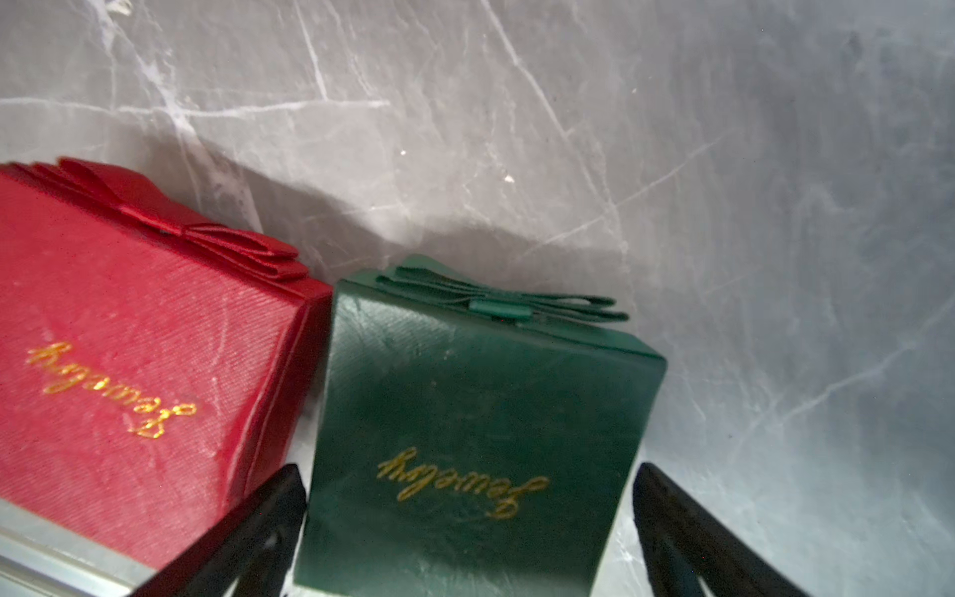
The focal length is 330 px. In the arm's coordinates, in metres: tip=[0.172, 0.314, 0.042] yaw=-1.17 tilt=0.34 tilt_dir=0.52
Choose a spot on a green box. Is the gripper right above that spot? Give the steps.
Green box: at (465, 414)
Spot straight below the gripper: (469, 482)
Gap right in the picture ≈ -0.001 m
Gap up in the picture ≈ 0.024 m
Picture right, in the arm's axes = (cos(yaw), sin(yaw)) = (cos(-1.17), sin(-1.17)) = (0.390, -0.921)
Picture up, in the arm's axes = (-sin(yaw), cos(yaw)) = (0.921, 0.390)
Move = gap right × picture right + gap up × picture up = -0.001 × (0.390, -0.921) + 0.024 × (0.921, 0.390) = (0.022, 0.010) m
Target = tip + move = (0.172, 0.314) + (0.022, 0.010) = (0.194, 0.324) m
Distance to move = √(0.022² + 0.010²) = 0.024 m
Lined up (within 0.02 m)? 0.024 ≥ 0.02, so no
